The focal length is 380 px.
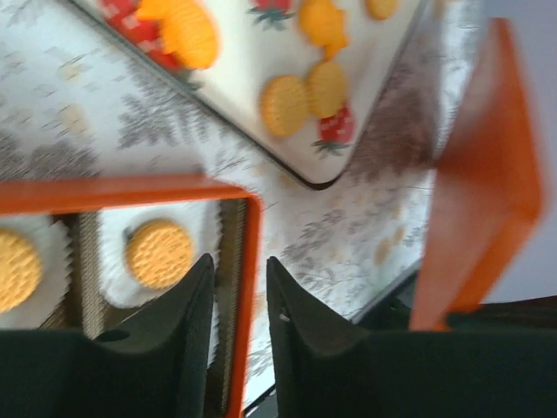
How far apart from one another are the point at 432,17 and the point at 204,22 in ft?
1.082

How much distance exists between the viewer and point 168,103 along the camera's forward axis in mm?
246

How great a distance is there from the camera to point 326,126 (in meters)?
0.358

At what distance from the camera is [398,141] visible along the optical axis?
0.464 metres

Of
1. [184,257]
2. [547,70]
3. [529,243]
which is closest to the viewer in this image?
[184,257]

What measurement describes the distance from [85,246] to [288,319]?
0.472ft

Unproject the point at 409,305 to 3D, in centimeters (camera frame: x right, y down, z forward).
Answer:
(19.6, 14.6, 58.1)

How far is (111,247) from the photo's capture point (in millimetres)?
236

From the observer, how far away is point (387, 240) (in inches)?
20.03

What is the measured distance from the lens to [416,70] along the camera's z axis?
1.484 feet

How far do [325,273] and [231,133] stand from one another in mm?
211

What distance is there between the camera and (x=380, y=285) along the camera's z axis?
52.9 centimetres

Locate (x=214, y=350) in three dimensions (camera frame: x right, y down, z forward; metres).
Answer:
(-0.051, 0.112, 0.290)

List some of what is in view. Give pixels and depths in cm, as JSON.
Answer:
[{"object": "cupped cookie", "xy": [159, 253], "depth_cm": 25.3}]

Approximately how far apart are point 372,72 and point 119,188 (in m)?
0.298

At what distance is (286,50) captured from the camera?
1.000 ft

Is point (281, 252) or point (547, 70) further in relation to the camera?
point (547, 70)

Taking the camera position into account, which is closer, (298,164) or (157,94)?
(157,94)
